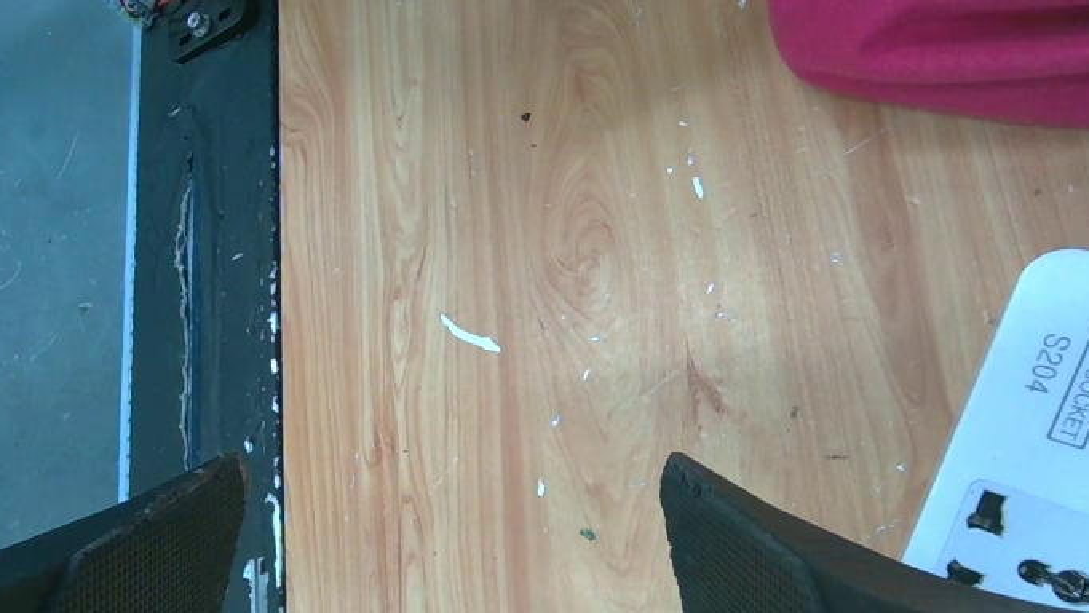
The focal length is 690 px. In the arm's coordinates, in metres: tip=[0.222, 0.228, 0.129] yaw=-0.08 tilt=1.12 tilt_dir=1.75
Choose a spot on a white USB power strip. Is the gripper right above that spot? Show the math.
White USB power strip: pixel (1037, 530)
Going straight down, the gripper lands at: (615, 487)
Offset right in the picture ≈ 0.115 m
Offset up in the picture ≈ -0.013 m
Picture right, in the arm's axes = (cos(yaw), sin(yaw)) = (cos(-0.08), sin(-0.08)) = (0.997, -0.080)
Picture up, in the arm's axes = (-sin(yaw), cos(yaw)) = (0.080, 0.997)
Move = offset right · picture right + offset up · picture up = 0.115 · (0.997, -0.080) + (-0.013) · (0.080, 0.997) = (0.114, -0.022) m
New position = tip + move = (0.222, 0.228) + (0.114, -0.022) = (0.336, 0.206) m
Distance to move = √(0.114² + (-0.022)²) = 0.116 m
Lined up (within 0.02 m)? 0.116 ≥ 0.02, so no
